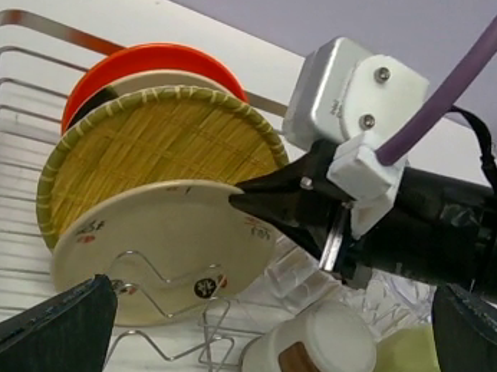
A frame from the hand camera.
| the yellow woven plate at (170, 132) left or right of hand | left |
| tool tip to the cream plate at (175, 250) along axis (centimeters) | 15.8 |
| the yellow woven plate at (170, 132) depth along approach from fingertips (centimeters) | 20.4 |
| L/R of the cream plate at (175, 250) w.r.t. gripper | left |
